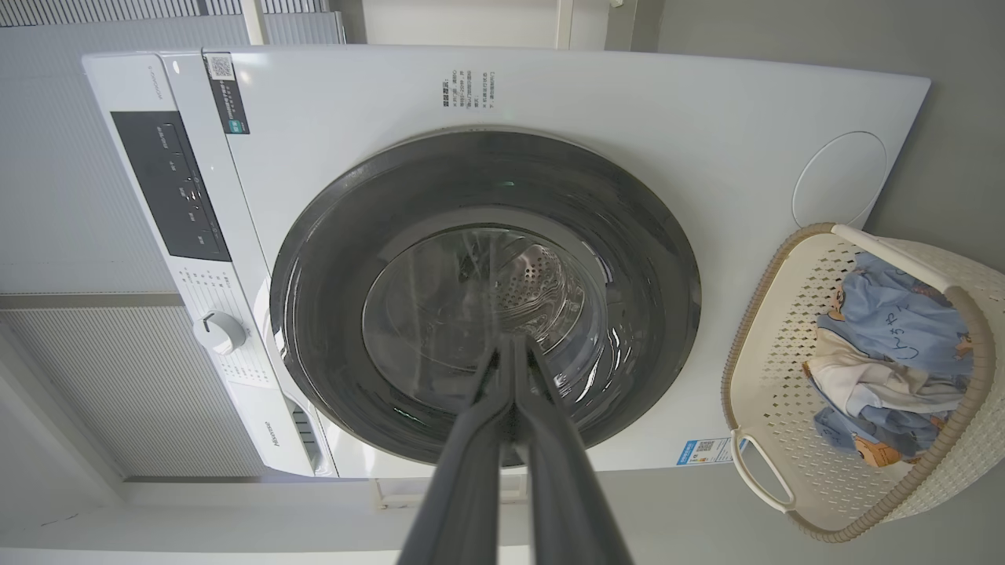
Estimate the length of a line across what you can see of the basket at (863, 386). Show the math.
Actual size ≈ 24.8 cm
Opposite edges: (863, 232), (863, 531)
Apparent size = 531 - 232 = 299 px
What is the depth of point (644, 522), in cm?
108.9
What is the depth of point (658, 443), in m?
0.595
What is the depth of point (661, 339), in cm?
44.2
